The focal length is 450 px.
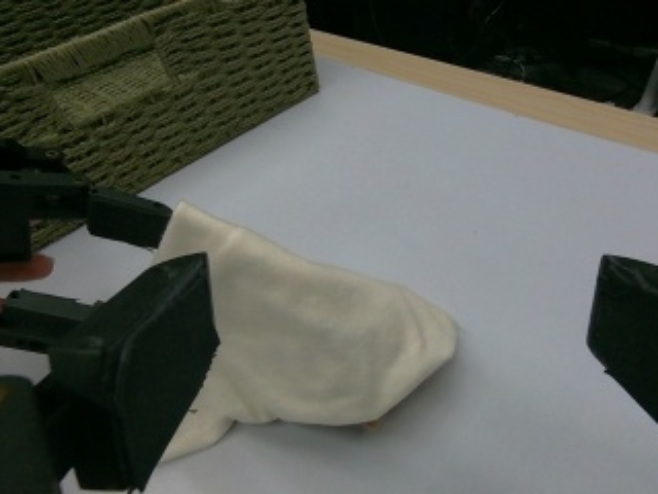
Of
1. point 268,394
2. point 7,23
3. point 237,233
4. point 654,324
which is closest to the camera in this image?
point 654,324

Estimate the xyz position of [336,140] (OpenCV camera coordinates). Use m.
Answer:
(0.007, -0.095, 0.401)

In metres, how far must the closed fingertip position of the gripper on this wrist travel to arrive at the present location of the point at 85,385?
0.072

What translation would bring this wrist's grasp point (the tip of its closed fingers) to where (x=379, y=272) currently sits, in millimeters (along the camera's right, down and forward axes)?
(16, 10, 176)

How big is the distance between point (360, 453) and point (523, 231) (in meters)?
0.179

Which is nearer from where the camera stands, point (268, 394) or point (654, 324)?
point (654, 324)

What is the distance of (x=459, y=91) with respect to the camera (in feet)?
1.505

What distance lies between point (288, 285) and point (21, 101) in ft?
0.812

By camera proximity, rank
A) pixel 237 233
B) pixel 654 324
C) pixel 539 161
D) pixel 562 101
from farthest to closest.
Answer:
pixel 562 101 > pixel 539 161 > pixel 237 233 > pixel 654 324

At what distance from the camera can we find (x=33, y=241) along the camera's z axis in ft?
1.137

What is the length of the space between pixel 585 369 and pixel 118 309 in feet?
0.754

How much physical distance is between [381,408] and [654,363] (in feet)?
0.477

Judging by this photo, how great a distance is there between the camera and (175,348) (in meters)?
0.073

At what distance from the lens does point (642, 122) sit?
0.387 meters

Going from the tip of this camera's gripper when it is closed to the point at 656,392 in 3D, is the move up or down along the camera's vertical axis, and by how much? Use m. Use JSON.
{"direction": "down", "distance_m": 0.019}

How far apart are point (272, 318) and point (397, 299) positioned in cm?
6.1

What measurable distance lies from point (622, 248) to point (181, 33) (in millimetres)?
354

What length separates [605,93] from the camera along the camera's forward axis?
151.8 cm

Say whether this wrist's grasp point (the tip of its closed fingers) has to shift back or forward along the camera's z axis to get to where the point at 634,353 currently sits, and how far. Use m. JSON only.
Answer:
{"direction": "back", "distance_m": 0.034}

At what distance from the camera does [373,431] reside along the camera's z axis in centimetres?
21.8

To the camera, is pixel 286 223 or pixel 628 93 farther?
pixel 628 93

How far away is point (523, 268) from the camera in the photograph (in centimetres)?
27.2

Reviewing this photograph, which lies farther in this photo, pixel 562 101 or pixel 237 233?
pixel 562 101

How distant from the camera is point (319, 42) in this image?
590 millimetres

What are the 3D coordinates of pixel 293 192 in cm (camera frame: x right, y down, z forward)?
(-2.8, -4.3, 35.8)

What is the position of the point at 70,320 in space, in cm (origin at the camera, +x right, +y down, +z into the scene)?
(-8.8, 2.5, 15.8)

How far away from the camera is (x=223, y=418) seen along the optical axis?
0.761ft
